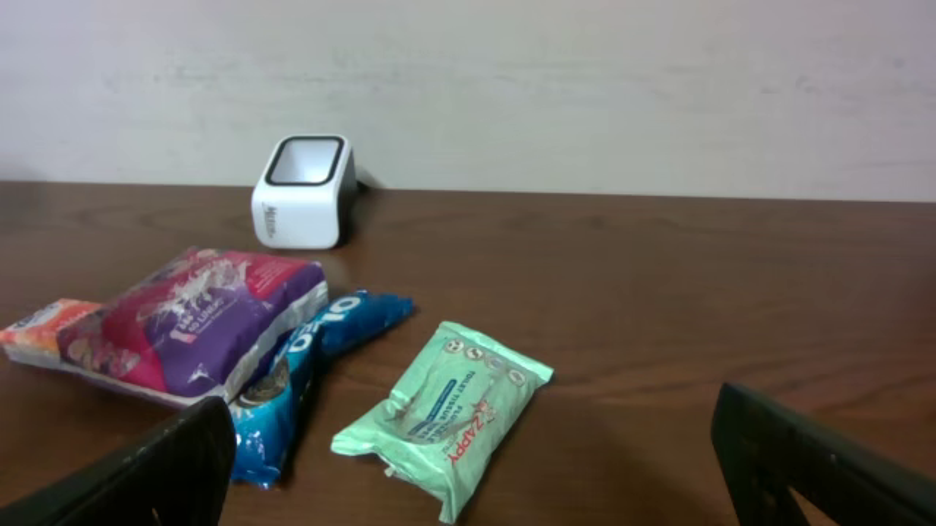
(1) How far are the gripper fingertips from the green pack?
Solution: 17 cm.
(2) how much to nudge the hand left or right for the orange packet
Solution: Left by 31 cm.
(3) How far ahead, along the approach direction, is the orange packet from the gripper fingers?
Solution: 21 cm.
